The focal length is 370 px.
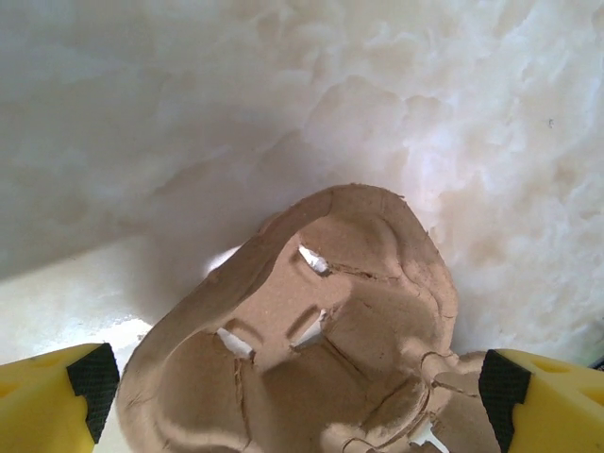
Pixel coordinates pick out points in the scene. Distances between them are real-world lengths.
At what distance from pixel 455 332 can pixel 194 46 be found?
196mm

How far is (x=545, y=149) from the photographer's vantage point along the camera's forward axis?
20.3cm

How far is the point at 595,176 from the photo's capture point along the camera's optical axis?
0.230m

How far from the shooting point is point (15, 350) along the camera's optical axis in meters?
0.122

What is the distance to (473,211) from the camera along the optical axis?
19.2cm

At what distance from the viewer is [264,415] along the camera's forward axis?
13.4cm

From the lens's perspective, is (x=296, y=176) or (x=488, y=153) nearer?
(x=296, y=176)

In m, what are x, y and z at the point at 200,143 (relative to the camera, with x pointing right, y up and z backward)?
(-0.033, 0.030, -0.128)

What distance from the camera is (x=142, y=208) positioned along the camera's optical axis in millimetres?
126

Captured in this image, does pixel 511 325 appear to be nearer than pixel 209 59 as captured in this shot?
No

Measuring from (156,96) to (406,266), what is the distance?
0.098m

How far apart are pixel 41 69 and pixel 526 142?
21.5cm

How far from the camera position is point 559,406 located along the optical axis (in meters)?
0.068

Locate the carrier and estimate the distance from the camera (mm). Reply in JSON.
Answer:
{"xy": [311, 349], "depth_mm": 166}

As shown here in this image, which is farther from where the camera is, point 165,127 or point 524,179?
point 524,179

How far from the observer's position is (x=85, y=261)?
0.405 feet

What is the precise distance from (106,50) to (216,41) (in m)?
0.034

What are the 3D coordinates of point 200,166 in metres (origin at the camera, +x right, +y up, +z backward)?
(-0.033, 0.022, -0.131)
